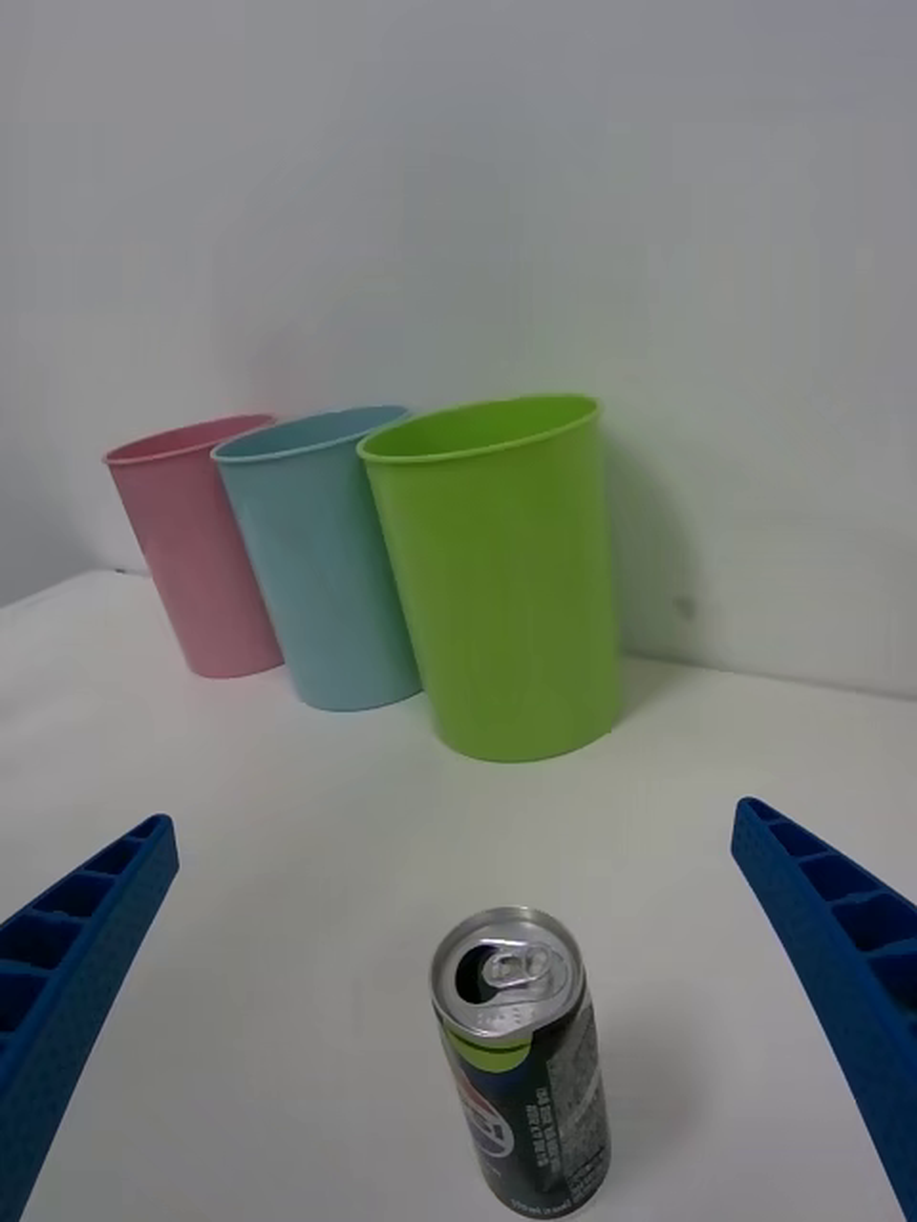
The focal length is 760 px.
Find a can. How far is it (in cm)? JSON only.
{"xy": [516, 1024], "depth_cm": 23.3}
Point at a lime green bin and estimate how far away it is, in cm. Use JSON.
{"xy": [501, 558], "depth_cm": 46.2}
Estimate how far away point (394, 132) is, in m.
0.548
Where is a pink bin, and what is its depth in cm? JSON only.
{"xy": [172, 493], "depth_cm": 64.5}
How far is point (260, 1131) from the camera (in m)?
0.319
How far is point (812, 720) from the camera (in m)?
0.507
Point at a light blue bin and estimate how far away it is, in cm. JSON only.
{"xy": [306, 520], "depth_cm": 55.4}
